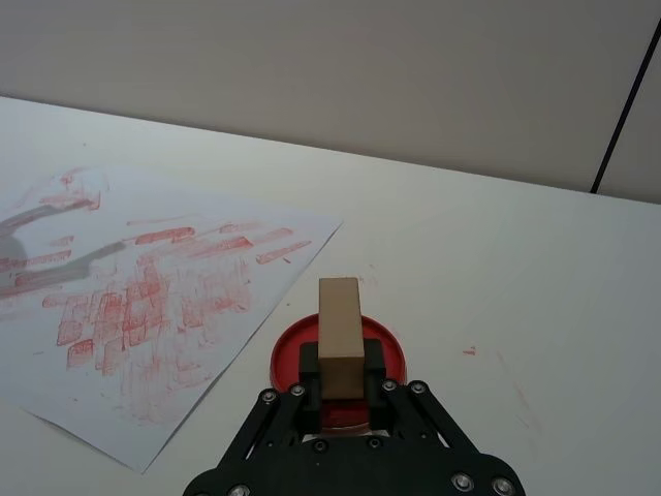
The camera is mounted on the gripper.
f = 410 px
which is nearer, the point at [114, 20] or the point at [183, 180]
The point at [183, 180] sits closer.
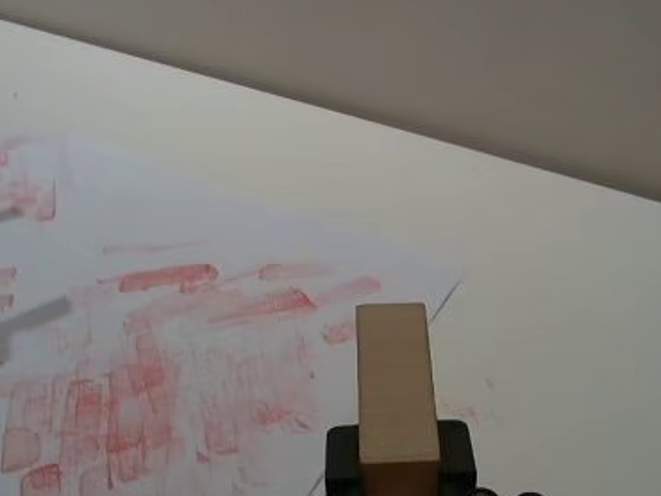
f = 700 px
which is nearer, the stamp @ [397, 407] or the point at [251, 49]
The stamp @ [397, 407] sits closer.
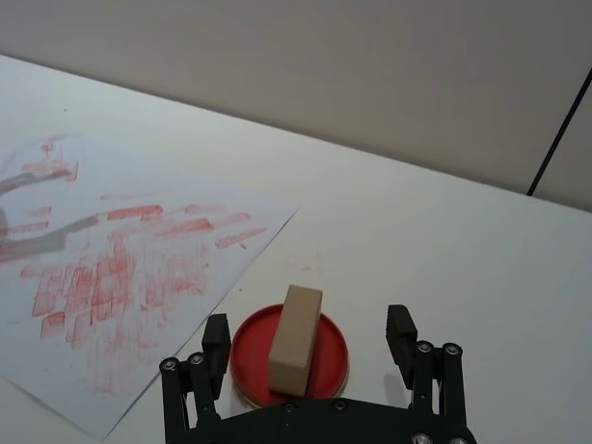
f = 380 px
which is nearer, the point at [104, 223] or the point at [407, 162]
The point at [104, 223] sits closer.
